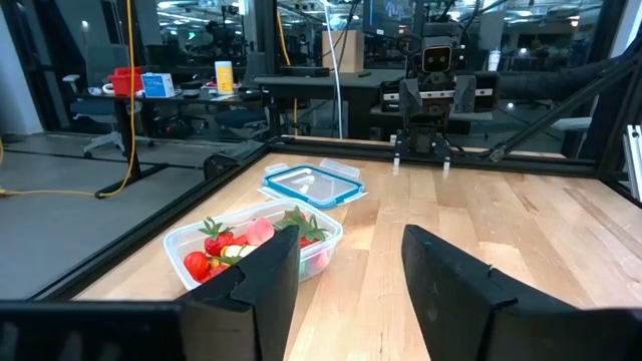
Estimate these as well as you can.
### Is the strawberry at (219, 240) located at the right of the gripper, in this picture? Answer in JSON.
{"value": false}

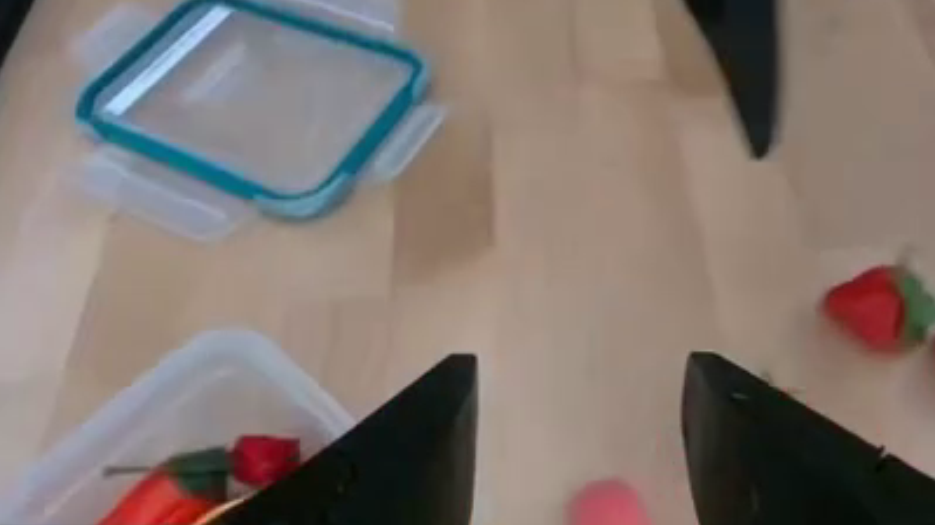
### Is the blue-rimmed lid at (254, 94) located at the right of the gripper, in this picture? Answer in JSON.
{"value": false}

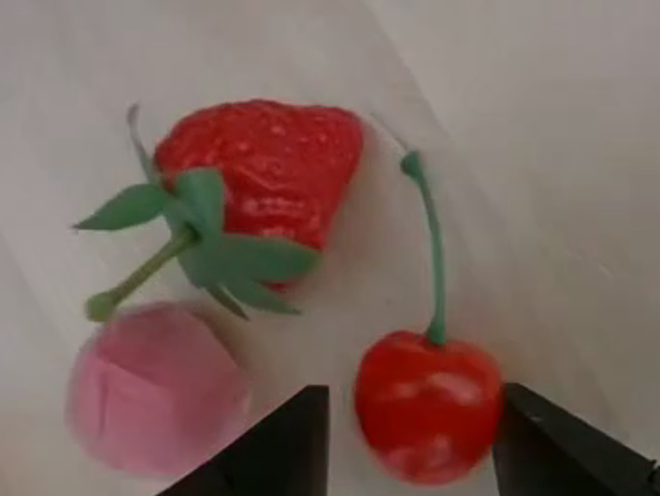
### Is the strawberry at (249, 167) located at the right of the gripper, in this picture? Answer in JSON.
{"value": false}

